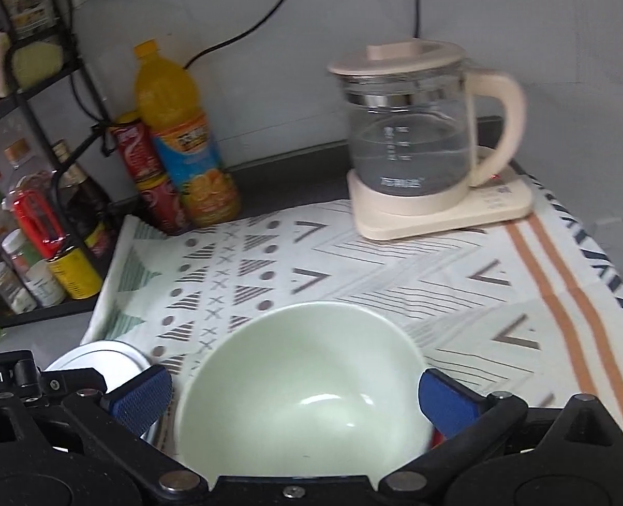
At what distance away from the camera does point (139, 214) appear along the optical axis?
548 mm

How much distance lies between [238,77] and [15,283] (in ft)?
1.563

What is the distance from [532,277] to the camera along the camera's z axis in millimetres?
351

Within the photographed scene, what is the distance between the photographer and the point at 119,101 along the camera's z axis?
19.57 inches

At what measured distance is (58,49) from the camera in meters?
0.387

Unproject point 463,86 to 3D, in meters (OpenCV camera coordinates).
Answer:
(0.158, -0.173, 0.349)

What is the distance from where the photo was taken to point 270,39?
1.529 ft

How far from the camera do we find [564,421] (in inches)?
2.64

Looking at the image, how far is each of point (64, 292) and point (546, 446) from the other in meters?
0.627

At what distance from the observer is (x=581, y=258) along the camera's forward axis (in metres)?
0.351

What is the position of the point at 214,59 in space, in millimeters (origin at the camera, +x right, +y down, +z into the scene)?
(-131, -273, 479)

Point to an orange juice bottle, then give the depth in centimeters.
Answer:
(179, 143), 46.1 centimeters

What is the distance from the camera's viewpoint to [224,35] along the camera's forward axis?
45.6cm

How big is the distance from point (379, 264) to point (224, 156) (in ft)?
1.020

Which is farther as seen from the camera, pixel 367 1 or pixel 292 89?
pixel 292 89

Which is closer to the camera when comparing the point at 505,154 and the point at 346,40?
the point at 505,154

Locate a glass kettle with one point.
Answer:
[412,143]

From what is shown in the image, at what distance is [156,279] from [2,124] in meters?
0.415
